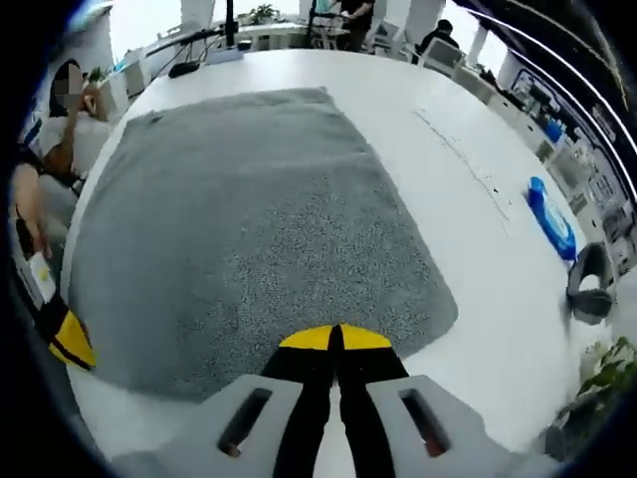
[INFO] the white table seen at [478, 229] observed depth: 19 centimeters.
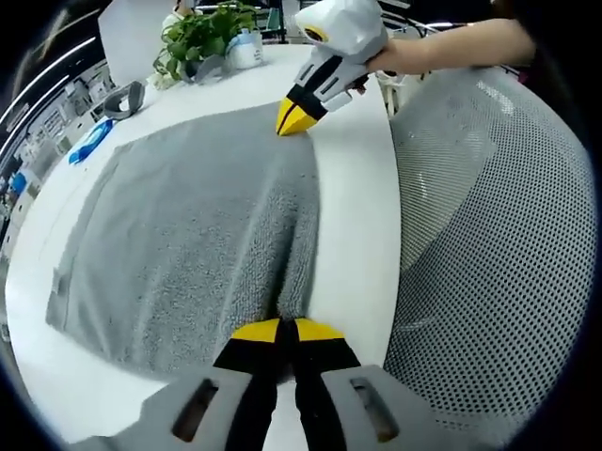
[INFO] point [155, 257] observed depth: 14 centimeters.
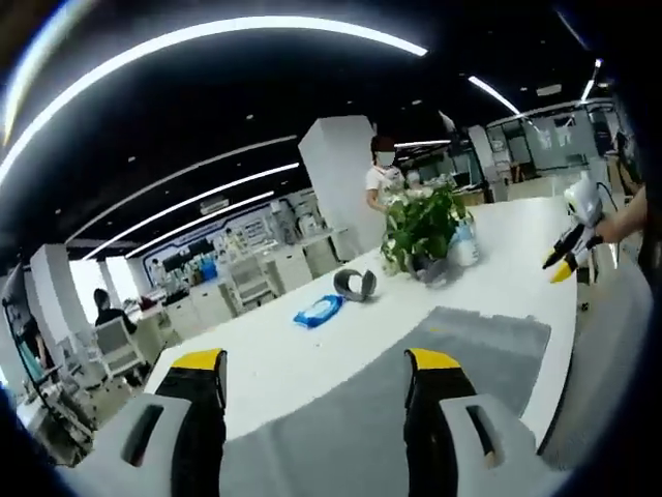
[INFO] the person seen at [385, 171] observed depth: 172 centimeters.
